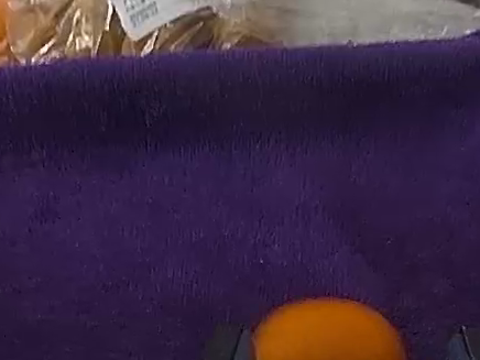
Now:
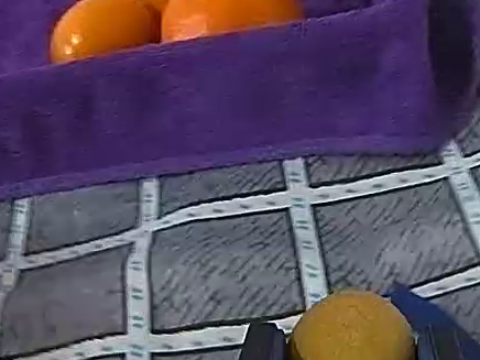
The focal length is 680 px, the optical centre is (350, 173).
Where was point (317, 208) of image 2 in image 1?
out of view
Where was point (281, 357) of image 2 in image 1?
on the gripper
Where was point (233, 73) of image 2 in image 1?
out of view
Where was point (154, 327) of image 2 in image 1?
out of view
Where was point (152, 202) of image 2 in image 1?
out of view
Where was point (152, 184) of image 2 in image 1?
out of view
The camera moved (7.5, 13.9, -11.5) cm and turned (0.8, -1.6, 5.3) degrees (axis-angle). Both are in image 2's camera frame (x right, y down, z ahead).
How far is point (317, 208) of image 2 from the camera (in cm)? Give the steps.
In image 1: out of view, so can't triangulate
Depth by eye: about 17.2 cm
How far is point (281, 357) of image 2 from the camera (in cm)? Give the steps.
In image 1: it moves with the camera, so can't triangulate
Depth by eye: about 10.9 cm
